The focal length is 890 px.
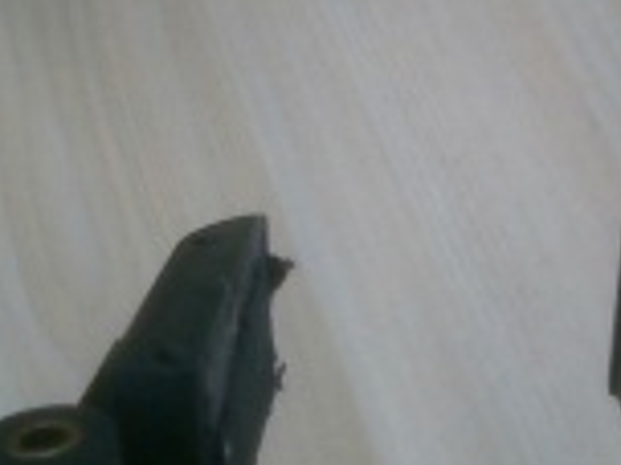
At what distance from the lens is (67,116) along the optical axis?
0.738 feet

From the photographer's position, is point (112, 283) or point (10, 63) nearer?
point (112, 283)

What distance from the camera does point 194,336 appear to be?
0.254 feet

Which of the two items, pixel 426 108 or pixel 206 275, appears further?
pixel 426 108

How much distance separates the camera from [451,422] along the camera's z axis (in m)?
0.19

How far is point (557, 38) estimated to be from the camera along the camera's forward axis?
0.749 feet

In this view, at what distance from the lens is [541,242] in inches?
8.16

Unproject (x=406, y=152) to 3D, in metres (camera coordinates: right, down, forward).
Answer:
(0.024, -0.020, 0.217)

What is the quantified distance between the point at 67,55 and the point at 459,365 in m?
0.13

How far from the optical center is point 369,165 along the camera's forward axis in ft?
0.71

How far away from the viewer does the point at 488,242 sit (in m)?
0.21

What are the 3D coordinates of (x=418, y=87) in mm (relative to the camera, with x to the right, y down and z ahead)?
(28, -37, 224)

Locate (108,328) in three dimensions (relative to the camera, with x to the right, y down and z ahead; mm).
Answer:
(-45, 22, 204)

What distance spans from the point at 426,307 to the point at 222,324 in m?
0.13

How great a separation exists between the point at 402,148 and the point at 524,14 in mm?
52

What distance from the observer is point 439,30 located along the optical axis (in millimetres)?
231

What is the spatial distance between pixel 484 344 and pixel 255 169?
0.07 meters

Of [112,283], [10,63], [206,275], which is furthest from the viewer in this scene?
[10,63]

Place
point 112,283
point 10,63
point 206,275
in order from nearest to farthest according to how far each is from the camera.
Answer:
point 206,275
point 112,283
point 10,63

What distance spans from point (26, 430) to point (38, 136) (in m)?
0.16

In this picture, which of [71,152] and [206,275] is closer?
[206,275]

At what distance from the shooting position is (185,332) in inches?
3.07

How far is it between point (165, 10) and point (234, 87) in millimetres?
31
